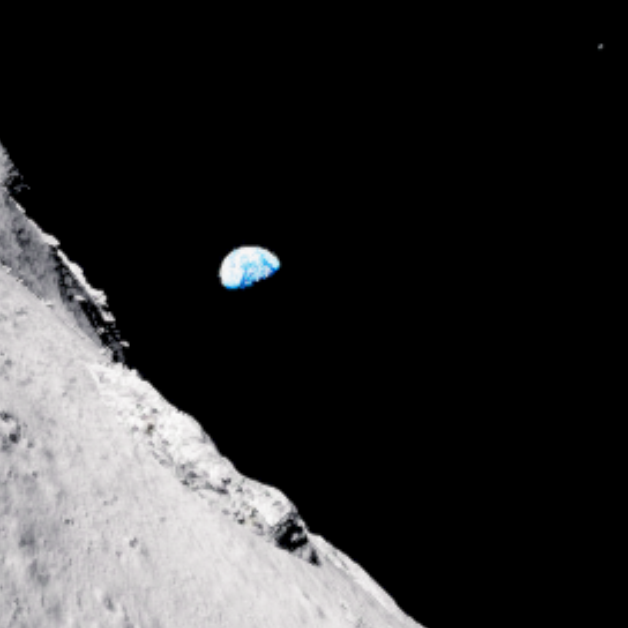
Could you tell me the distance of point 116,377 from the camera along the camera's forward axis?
40.2 m

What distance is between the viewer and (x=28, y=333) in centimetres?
3689

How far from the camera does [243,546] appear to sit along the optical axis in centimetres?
3228

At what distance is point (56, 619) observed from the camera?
16350 mm

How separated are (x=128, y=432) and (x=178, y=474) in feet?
11.0

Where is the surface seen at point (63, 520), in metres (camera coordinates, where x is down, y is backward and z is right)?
(5.96, -20.77, -7.24)

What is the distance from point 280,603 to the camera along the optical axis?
95.0 ft

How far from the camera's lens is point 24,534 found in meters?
18.2

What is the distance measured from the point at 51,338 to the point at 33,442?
18630 millimetres

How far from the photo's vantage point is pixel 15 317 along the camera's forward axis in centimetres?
3752

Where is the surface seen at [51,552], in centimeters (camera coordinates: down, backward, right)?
(620, -1867, -682)

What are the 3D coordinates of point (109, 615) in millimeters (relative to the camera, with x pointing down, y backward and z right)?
(7752, -18547, -5283)

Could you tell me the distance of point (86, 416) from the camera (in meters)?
32.1

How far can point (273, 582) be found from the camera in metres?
30.6
